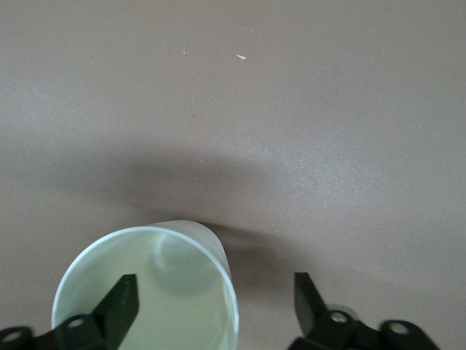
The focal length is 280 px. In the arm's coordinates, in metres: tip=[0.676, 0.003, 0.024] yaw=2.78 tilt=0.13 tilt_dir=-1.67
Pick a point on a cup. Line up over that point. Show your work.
Cup: pixel (177, 258)
Spot straight below the gripper: (219, 266)
Gap right in the image ≈ -0.029 m
Gap up in the image ≈ 0.005 m
Image right, in the arm's axes = (cos(yaw), sin(yaw)) = (cos(2.78), sin(2.78)) = (-0.935, 0.354)
Image up, in the arm's axes = (-sin(yaw), cos(yaw)) = (-0.354, -0.935)
Move = gap right * image right + gap up * image up = -0.029 * (-0.935, 0.354) + 0.005 * (-0.354, -0.935) = (0.025, -0.015) m
Target = tip + move = (0.676, 0.003) + (0.025, -0.015) = (0.701, -0.012) m
Distance to move = sqrt(0.025^2 + (-0.015)^2) = 0.029 m
Lined up to begin with (within 0.02 m)? 0.029 >= 0.02, so no
